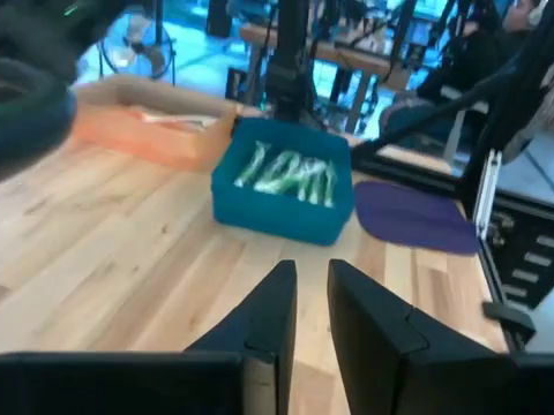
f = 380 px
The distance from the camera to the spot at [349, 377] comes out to 8.5 centimeters.
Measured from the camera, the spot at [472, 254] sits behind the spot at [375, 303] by 47.5 centimeters.
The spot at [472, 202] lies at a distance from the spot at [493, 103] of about 16.9 centimeters.
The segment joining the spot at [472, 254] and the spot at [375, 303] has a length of 55.0 centimeters.
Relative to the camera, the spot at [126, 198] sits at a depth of 51.2 centimeters.
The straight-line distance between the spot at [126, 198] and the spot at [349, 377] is 48.5 centimeters.
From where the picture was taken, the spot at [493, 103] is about 60.9 centimeters away.
